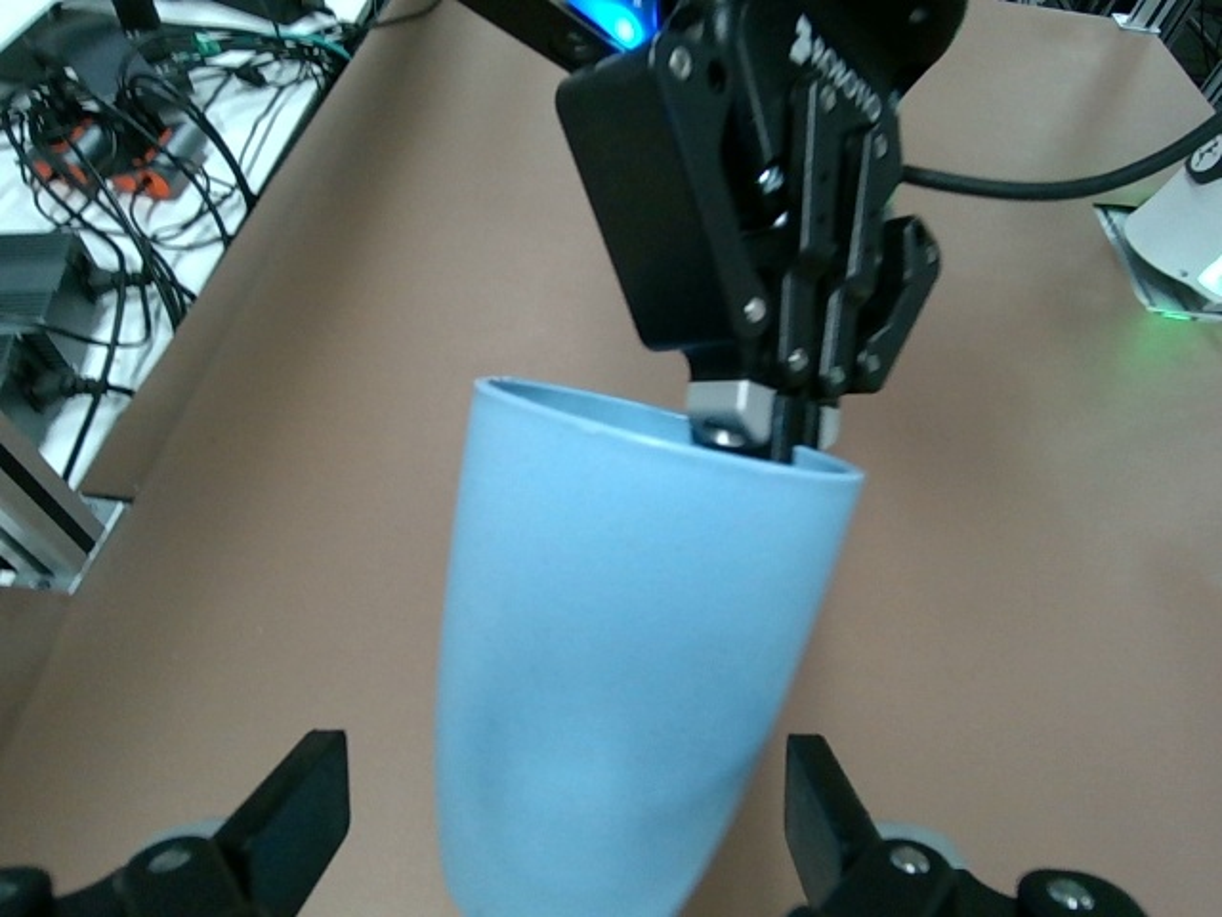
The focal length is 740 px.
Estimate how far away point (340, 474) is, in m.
0.53
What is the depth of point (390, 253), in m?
0.68
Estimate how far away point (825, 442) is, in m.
0.23
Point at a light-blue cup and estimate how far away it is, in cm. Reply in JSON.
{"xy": [642, 572], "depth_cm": 17.9}
